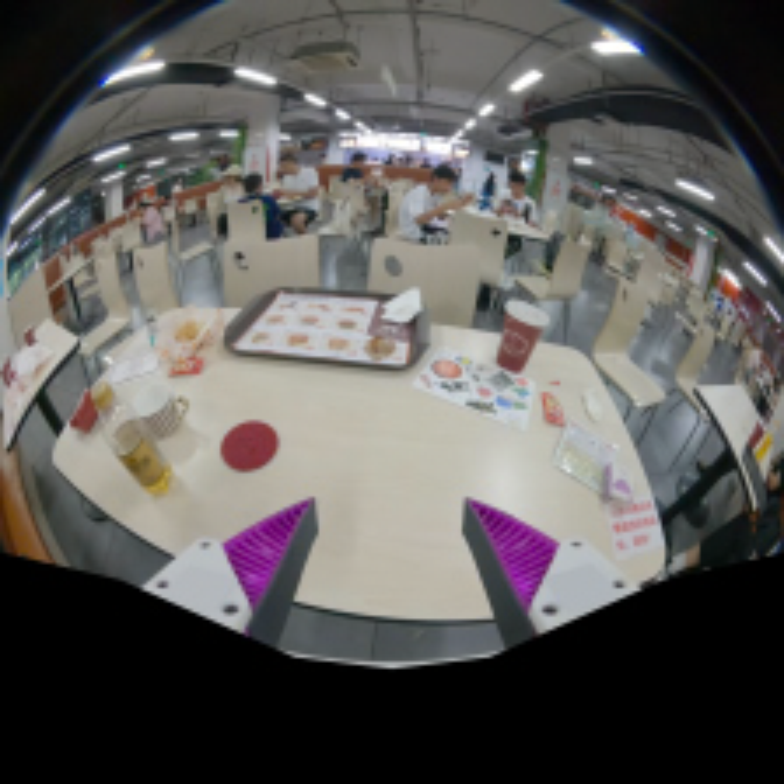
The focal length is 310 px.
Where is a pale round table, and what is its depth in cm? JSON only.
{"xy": [369, 456], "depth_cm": 41.2}
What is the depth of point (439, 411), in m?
0.487
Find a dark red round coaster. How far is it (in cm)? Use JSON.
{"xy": [250, 446], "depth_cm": 39.8}
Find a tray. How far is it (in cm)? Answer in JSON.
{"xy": [323, 330], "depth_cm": 62.2}
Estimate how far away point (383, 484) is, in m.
0.381
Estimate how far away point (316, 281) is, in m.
0.886
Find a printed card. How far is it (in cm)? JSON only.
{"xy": [470, 386], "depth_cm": 53.9}
